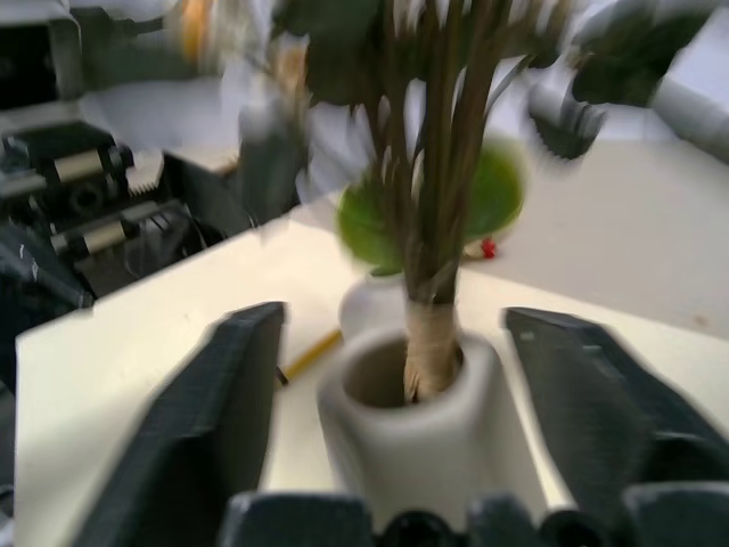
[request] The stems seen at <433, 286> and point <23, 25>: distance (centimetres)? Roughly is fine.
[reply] Straight line: 19 centimetres.
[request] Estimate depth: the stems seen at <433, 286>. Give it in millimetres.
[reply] The camera is 97 millimetres from the stems seen at <433, 286>.
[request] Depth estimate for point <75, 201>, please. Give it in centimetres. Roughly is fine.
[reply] Looks like 19 centimetres.
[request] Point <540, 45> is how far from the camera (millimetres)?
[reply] Point <540, 45> sits about 90 millimetres away.
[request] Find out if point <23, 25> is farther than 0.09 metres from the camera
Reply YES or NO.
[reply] YES
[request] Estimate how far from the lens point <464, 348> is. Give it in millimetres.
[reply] Depth: 105 millimetres.
